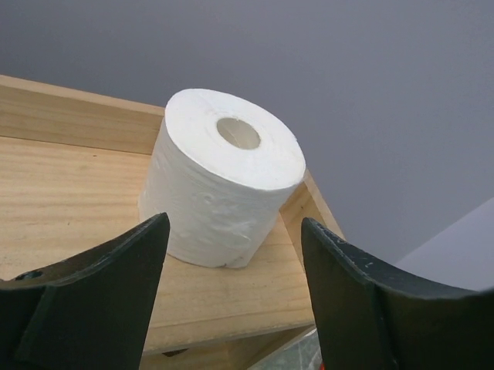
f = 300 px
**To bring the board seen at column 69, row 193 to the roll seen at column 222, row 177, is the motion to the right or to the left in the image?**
Right

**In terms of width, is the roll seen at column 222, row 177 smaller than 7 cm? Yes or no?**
No

